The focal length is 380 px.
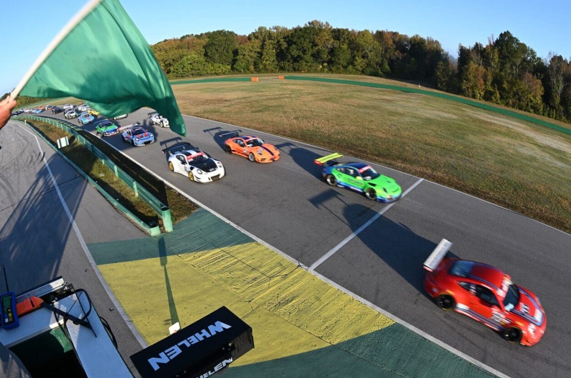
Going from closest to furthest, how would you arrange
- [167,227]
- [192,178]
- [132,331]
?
[132,331], [167,227], [192,178]

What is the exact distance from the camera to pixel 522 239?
16085 mm

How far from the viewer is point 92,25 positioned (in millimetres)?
5433

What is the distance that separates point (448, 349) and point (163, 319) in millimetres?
8110

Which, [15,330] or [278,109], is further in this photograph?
[278,109]

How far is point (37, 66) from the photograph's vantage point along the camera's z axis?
4625 millimetres

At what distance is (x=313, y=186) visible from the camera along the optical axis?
792 inches

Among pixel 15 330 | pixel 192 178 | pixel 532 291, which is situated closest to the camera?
pixel 15 330

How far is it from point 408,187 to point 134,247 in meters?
13.9

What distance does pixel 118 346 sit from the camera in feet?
34.6

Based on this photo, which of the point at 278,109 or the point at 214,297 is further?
the point at 278,109

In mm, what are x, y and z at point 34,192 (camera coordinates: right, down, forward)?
(-15362, 191, 22118)

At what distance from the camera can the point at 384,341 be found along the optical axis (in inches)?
421

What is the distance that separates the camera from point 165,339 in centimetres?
454

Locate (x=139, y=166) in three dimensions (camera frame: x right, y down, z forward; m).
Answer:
(-9.84, -1.49, 24.75)

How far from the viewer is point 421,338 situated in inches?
428

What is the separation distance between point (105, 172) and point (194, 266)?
13.5m

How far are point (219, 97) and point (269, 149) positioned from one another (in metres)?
31.3

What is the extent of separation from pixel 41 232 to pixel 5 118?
1579 centimetres

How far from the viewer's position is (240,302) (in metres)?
11.9

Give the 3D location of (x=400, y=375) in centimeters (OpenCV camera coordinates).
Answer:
(289, 472, 972)

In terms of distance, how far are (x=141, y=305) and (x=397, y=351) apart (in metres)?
7.77

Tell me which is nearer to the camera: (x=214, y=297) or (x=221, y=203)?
(x=214, y=297)
